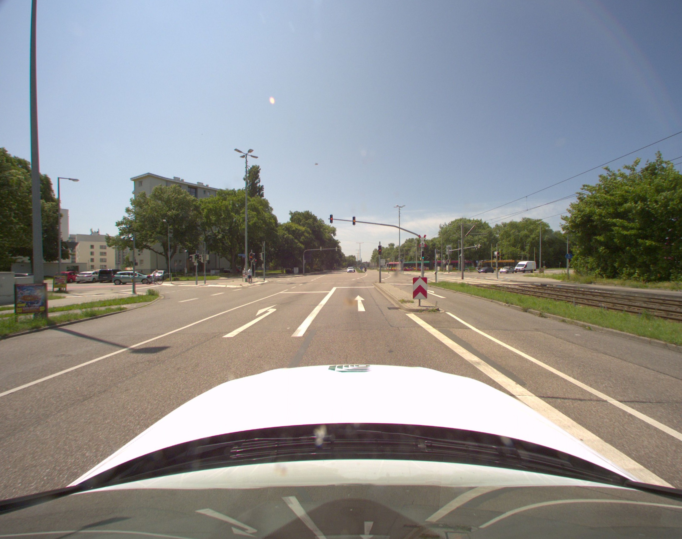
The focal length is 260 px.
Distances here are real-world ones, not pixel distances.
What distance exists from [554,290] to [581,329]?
14.3 meters

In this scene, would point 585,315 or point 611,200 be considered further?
point 611,200

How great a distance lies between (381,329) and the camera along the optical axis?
6144 mm

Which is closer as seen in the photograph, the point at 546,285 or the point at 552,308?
the point at 552,308

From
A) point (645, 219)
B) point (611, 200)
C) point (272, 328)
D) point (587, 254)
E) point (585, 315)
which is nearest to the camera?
point (272, 328)

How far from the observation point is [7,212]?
19266 mm

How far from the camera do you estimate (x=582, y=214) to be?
80.9 feet

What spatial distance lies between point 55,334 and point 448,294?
15.4 m

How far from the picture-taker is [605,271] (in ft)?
80.1

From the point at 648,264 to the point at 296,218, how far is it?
5763 centimetres

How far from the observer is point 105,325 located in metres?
7.48

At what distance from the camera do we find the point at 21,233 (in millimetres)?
20928

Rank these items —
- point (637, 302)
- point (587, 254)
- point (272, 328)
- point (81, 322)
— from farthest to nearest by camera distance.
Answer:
point (587, 254), point (637, 302), point (81, 322), point (272, 328)

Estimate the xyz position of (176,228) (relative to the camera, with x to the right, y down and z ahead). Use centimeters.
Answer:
(-3195, -737, 4806)

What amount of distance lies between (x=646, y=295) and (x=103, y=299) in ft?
98.7

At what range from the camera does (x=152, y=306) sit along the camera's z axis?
11.4m

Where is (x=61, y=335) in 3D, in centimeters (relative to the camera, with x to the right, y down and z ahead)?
(-716, 167, 643)

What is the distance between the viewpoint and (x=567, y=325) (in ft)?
22.6

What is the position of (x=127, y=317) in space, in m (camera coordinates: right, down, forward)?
(-7.56, 1.68, 8.85)

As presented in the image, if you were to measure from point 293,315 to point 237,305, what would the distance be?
378 cm

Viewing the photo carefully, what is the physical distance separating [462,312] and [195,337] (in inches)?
302

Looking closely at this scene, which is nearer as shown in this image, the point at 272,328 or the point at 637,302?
the point at 272,328

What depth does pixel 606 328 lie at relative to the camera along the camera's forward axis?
20.6 ft
